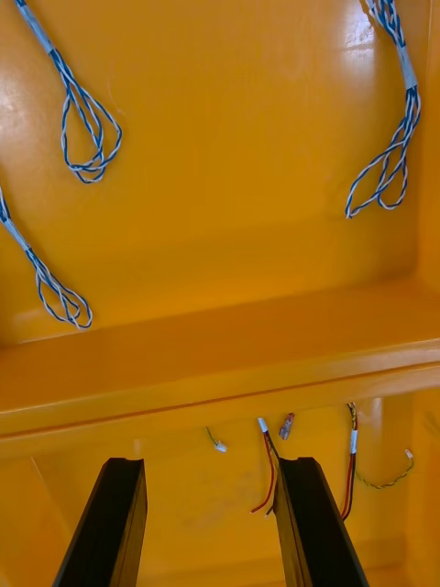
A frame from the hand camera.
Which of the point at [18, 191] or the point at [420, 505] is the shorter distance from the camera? the point at [18, 191]
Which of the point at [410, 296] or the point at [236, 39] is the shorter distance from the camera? the point at [236, 39]
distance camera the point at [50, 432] 18.8 centimeters
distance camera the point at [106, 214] 20.8 centimeters
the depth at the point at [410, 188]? 21.0 centimeters
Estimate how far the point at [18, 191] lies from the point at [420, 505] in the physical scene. 38.3 centimeters
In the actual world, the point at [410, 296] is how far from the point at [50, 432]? 21.6 centimeters
